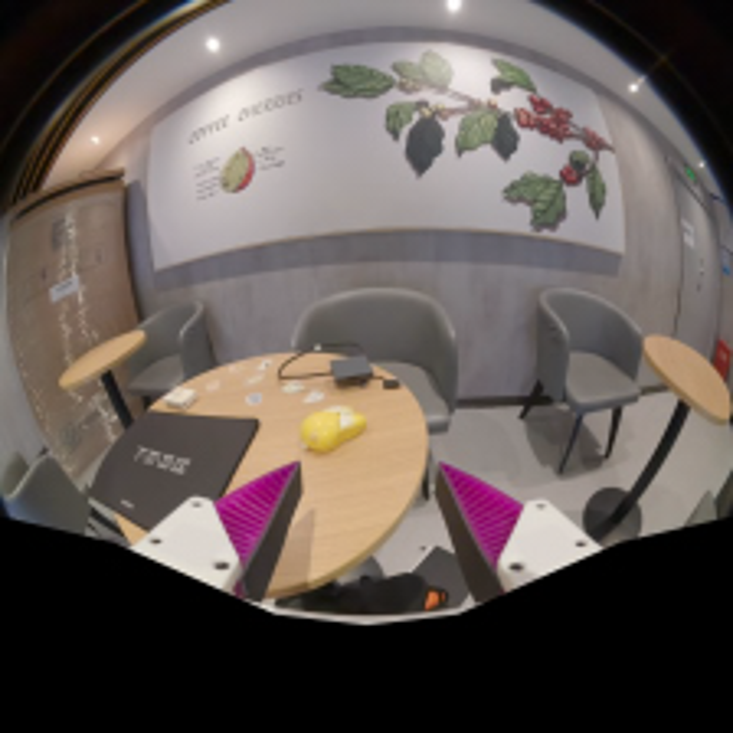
<question>i need the depth for the wooden table seen at [345, 492]</question>
<answer>31.4 centimeters</answer>
<question>i need the depth for the spot at pixel [463, 361]</question>
<answer>159.8 centimeters</answer>
<question>i need the depth for the dark closed laptop seen at [181, 469]</question>
<answer>32.9 centimeters</answer>
